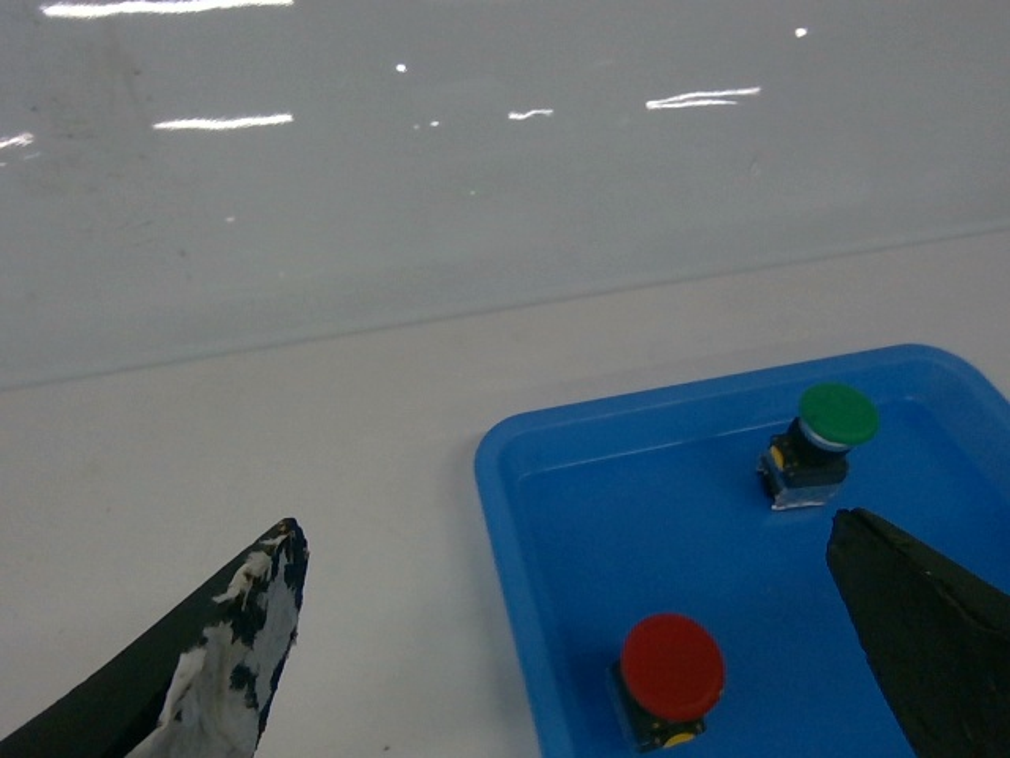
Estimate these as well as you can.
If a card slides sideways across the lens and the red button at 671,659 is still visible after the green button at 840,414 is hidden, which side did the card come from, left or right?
Right.
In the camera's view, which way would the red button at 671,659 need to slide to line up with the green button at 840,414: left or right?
Right.
